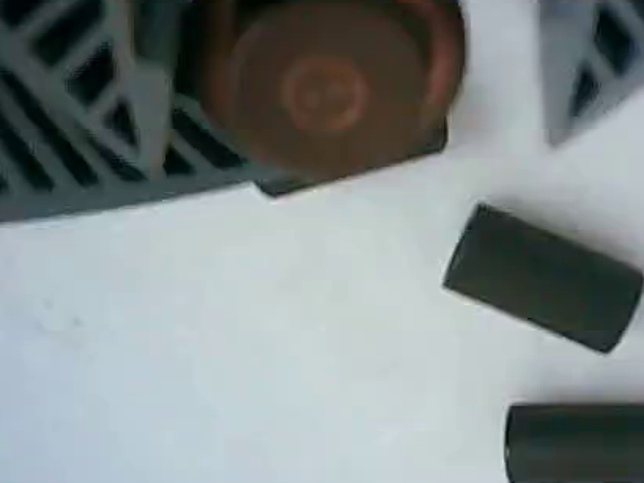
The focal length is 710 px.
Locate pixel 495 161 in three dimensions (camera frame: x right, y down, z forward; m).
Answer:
(0.078, -0.036, 0.331)

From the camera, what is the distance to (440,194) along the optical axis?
339 millimetres

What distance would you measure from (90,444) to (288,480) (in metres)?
0.070

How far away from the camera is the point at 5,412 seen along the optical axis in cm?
23.5

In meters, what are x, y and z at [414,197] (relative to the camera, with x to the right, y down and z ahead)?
(0.043, -0.021, 0.340)

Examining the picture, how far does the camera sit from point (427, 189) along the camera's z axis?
0.341m

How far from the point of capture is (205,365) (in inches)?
10.46

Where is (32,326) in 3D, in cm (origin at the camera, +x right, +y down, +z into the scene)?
(-10.5, 3.1, 25.5)

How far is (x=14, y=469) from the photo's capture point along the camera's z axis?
22.7 cm

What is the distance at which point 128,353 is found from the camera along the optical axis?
26.0 cm

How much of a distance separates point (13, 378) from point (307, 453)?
107 mm

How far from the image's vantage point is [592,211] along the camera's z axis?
32.2 cm

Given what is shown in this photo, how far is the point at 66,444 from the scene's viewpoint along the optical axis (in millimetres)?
236

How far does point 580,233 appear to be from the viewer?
324mm
